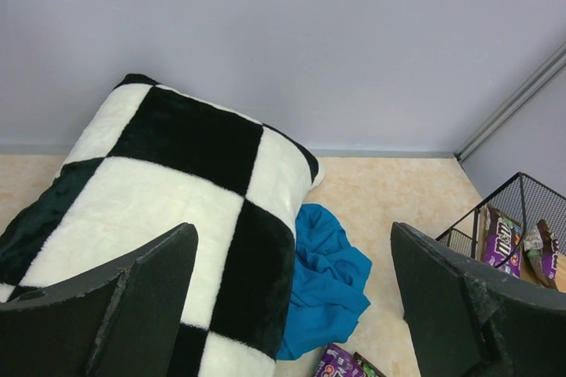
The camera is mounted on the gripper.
With respect to the gripper tips, the lateral displacement of the pillow seen at (173,162) is 13.4 centimeters to the left.
The fingertips would draw level with the pillow seen at (173,162) after a forward move of 18.4 centimeters.
